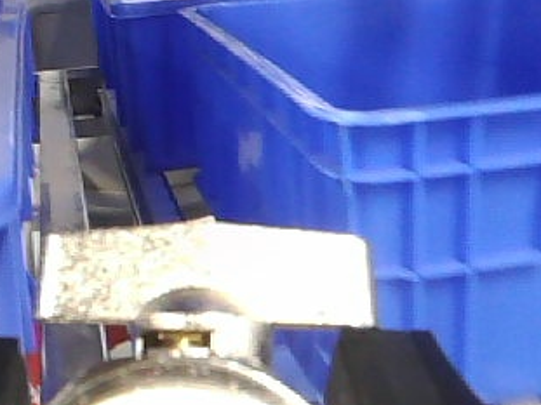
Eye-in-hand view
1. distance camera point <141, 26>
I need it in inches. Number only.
29.3
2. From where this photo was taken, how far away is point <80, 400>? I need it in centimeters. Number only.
10.8
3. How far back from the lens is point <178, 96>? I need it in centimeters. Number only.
76.9
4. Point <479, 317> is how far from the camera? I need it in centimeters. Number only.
42.8
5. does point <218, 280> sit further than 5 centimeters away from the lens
yes
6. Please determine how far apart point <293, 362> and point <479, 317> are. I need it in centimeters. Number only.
10.4
